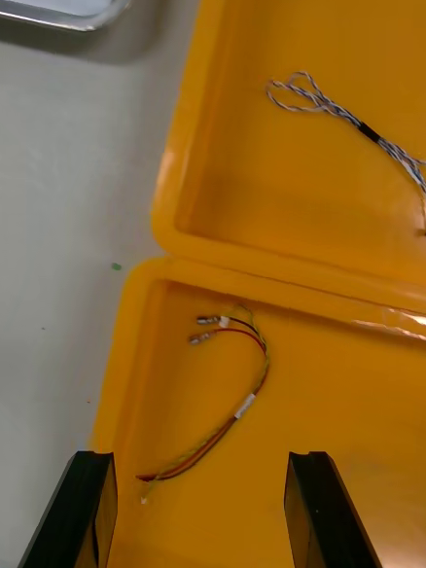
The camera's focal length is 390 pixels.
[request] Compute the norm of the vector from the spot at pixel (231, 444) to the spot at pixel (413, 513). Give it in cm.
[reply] 15.6
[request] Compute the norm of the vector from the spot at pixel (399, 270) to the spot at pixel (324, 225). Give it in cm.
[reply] 6.8
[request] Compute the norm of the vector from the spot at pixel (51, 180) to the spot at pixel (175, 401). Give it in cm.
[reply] 20.7
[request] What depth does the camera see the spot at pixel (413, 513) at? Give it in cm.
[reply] 31.4
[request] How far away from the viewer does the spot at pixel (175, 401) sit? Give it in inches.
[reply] 12.4
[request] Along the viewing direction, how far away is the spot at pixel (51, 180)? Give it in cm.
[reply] 30.7
